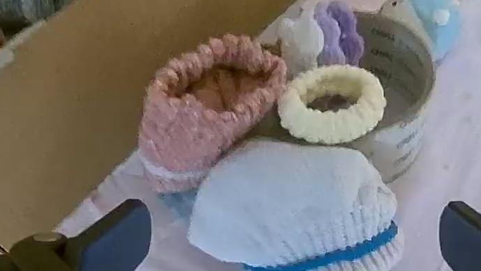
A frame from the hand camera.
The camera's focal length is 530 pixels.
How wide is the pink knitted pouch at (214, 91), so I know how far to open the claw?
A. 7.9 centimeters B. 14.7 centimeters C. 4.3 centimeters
C. 4.3 centimeters
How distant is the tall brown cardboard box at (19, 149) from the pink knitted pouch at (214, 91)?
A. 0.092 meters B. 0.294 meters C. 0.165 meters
A. 0.092 meters
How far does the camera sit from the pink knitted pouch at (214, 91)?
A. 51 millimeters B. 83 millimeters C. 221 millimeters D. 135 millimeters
C. 221 millimeters
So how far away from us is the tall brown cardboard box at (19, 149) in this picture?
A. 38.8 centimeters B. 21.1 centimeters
B. 21.1 centimeters
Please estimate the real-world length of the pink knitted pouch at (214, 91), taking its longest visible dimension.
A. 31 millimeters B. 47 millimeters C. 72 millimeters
C. 72 millimeters
